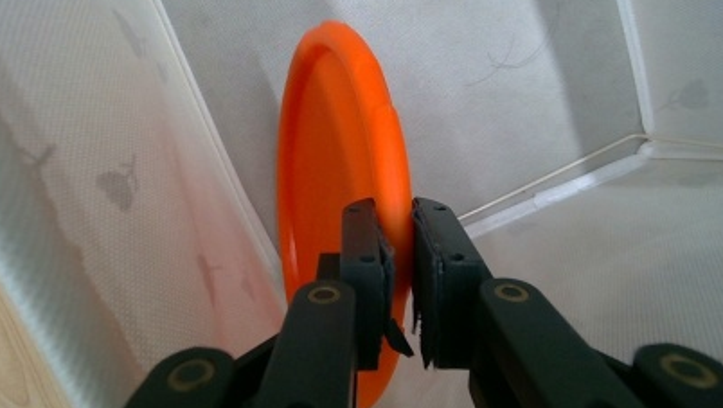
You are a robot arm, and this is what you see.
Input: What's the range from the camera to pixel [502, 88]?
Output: 25.0 cm
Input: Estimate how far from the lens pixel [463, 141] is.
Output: 25.3 cm
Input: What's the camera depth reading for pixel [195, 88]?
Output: 22.6 cm
